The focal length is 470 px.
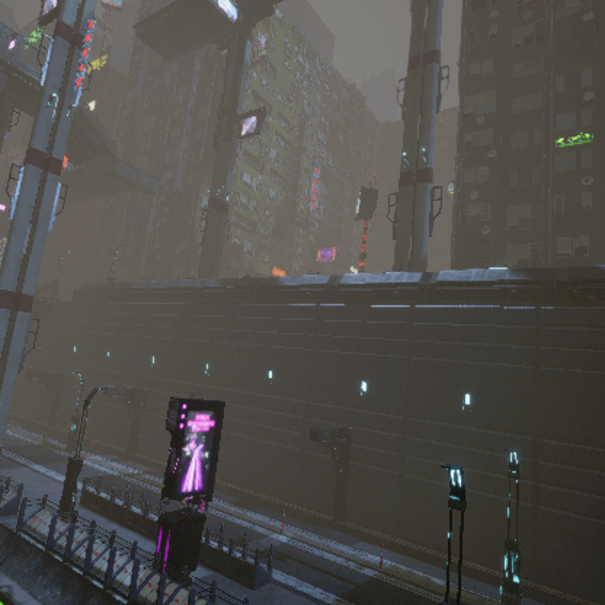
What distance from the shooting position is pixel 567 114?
3359cm

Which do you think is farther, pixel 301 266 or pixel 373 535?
pixel 301 266

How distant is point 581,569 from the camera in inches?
810

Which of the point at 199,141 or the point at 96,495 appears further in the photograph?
the point at 199,141

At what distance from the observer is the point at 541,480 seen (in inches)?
853

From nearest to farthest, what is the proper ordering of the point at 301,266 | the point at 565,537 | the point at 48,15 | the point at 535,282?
1. the point at 565,537
2. the point at 535,282
3. the point at 48,15
4. the point at 301,266

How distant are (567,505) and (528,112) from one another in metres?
28.1

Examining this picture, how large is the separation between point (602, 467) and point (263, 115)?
35478mm

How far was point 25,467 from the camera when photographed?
26.8 meters

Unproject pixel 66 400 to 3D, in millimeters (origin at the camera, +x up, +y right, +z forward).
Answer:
(-9168, -22260, 41995)

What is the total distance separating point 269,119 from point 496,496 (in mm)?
57997

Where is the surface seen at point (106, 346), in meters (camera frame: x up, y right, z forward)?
(-3.96, -17.74, 40.58)

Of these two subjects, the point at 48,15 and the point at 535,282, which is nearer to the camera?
the point at 535,282

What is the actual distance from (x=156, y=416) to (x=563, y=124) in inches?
1419

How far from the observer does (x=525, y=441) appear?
22231 millimetres

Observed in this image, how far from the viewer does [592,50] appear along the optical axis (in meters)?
33.2

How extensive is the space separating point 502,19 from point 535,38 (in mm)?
2947

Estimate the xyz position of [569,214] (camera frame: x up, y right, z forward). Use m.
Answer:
(5.85, 17.35, 32.24)

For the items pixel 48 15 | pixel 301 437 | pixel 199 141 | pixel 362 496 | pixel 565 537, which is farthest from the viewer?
pixel 199 141

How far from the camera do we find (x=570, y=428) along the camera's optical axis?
2164 cm

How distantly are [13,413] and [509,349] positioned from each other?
154 ft

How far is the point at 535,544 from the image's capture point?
71.1 ft

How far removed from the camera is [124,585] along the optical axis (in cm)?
1427
